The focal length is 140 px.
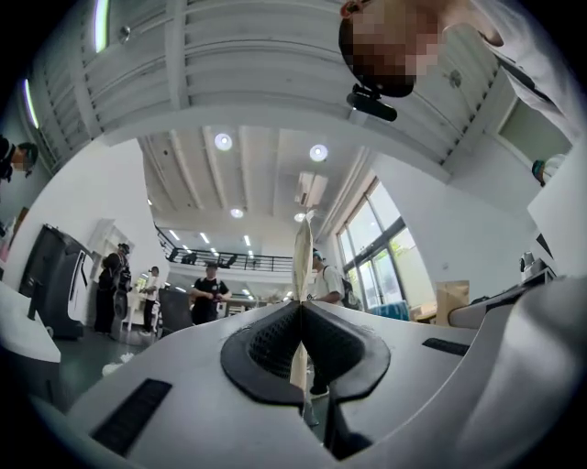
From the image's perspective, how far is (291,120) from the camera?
1072mm

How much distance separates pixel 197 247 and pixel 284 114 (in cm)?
776.1

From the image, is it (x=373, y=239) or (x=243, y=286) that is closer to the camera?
(x=373, y=239)

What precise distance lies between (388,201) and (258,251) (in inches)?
236.34

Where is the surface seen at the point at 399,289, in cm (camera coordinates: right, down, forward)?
(242.7, 132.1, 274.0)

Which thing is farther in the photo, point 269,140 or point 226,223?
point 226,223

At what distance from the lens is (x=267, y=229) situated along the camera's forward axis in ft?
22.250

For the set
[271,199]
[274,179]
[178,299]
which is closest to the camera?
[178,299]

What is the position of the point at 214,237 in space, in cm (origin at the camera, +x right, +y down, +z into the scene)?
(-424.9, 20.3, 645.8)

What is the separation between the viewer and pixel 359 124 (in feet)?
3.694

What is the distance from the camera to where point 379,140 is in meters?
1.200

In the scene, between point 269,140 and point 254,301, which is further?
point 254,301

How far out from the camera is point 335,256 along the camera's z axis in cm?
581.1

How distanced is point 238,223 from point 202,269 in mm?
2760

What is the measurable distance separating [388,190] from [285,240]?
488.0 cm

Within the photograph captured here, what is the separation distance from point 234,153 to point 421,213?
19.370 feet

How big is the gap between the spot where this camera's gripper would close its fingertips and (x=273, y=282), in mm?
5796

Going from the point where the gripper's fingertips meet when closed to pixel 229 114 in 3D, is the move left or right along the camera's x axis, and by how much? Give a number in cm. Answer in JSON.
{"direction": "left", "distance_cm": 63.0}

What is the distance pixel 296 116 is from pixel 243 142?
4.109m

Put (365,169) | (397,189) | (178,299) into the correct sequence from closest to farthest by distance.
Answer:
(178,299)
(397,189)
(365,169)

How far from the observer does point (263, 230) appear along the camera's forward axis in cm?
671.1

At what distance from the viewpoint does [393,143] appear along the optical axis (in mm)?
1206

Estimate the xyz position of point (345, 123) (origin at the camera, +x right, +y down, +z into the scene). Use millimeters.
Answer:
(463, -1074, 1093)

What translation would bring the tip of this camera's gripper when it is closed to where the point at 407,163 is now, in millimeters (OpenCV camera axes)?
(1395, -951, 1268)

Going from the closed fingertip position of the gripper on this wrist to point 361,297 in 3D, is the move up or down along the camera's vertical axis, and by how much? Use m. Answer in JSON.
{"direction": "down", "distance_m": 2.027}

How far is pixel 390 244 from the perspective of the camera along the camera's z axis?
3253mm

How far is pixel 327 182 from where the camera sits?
531.1 cm
